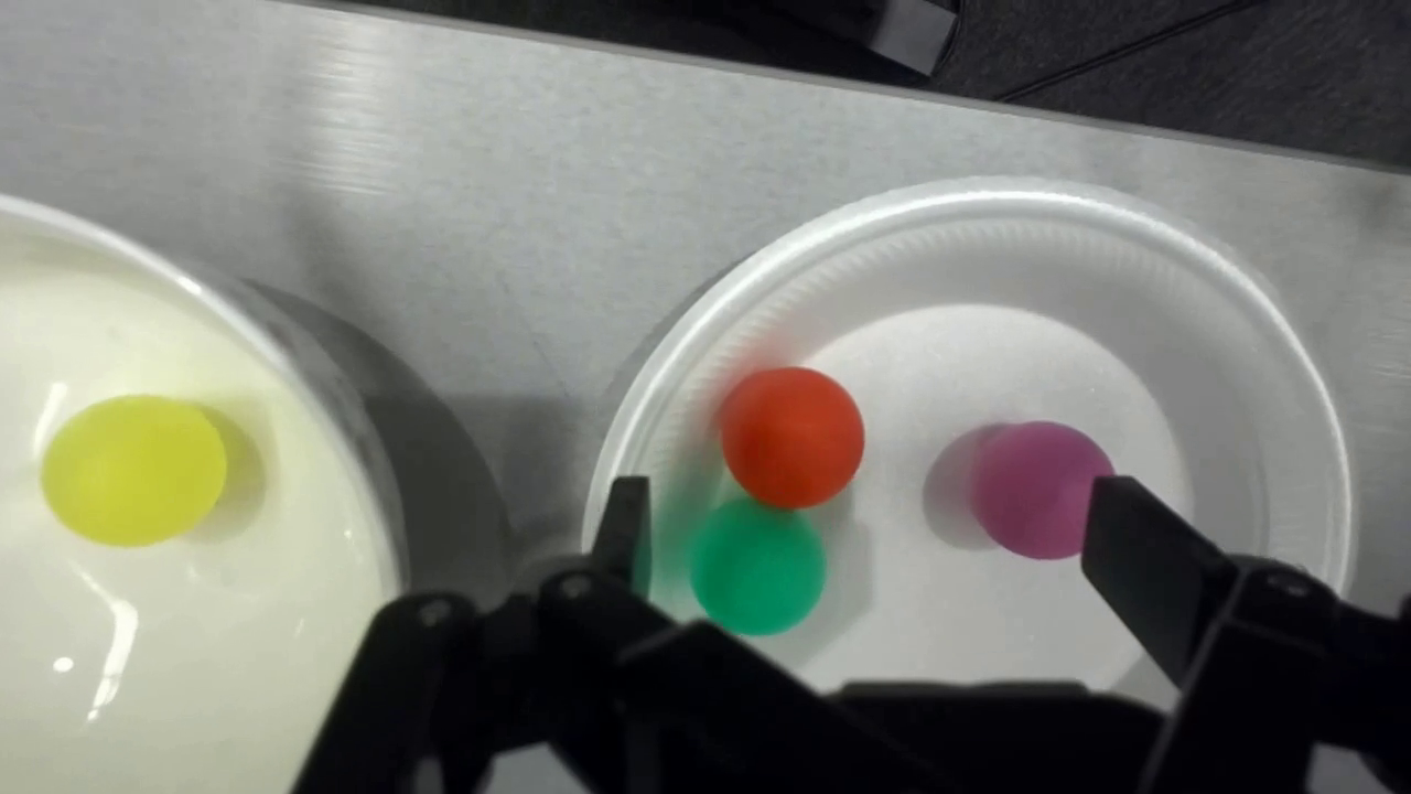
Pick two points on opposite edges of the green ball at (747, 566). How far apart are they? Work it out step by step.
Physical span ~ 4.2 cm
Edges: (689, 548), (823, 590)
Span in pixels = sqrt((823 - 689)**2 + (590 - 548)**2) = 140 px
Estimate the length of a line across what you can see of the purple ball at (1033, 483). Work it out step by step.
Physical span ~ 4.0 cm
Edges: (1006, 548), (1060, 424)
Span in pixels = sqrt((1060 - 1006)**2 + (548 - 424)**2) = 135 px
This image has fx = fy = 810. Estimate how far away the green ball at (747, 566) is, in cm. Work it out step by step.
Depth = focal length * physical span / span in pixels = 810 * 4.2 / 140 = 24.3 cm
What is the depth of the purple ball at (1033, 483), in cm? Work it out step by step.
Depth = focal length * physical span / span in pixels = 810 * 4.0 / 135 = 24.0 cm
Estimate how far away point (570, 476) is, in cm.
25.6
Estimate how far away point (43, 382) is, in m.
0.23
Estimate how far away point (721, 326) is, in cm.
23.1
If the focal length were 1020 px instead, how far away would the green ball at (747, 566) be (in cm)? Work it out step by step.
Depth = focal length * physical span / span in pixels = 1020 * 4.2 / 140 = 30.6 cm
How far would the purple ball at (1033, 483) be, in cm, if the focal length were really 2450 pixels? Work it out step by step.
Depth = focal length * physical span / span in pixels = 2450 * 4.0 / 135 = 72.6 cm
